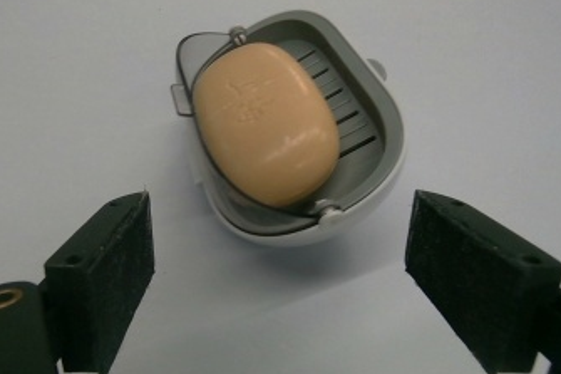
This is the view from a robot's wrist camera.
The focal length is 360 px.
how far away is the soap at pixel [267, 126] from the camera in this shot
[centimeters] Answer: 14.6
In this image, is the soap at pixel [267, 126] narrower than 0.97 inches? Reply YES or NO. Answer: NO
